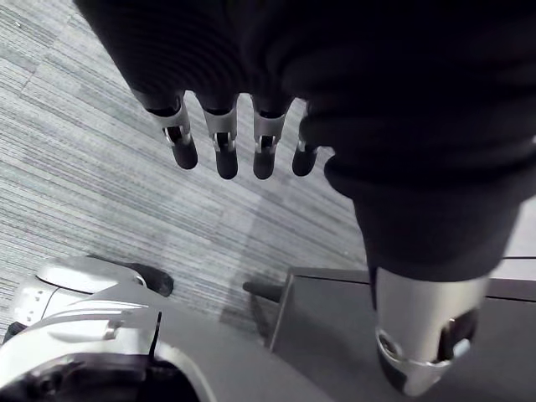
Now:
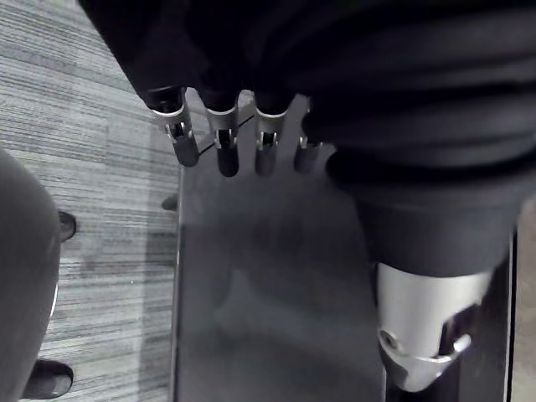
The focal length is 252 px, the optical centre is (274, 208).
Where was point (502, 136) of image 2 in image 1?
on the gripper
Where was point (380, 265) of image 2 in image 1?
on the gripper
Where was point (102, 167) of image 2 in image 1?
[208, 243]
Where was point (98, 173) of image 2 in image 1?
[203, 247]
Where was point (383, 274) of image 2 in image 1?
on the gripper
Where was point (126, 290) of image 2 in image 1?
hidden
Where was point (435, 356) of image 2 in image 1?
on the gripper
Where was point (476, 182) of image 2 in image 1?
on the gripper
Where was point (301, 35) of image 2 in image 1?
on the gripper
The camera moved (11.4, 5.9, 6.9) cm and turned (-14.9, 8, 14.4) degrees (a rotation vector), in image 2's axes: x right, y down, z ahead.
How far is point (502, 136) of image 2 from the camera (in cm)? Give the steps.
Same point in image 1: it moves with the camera, so can't triangulate
Depth ~ 4.5 cm
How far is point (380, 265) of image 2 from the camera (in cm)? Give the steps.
Same point in image 1: it moves with the camera, so can't triangulate
Depth ~ 7.3 cm
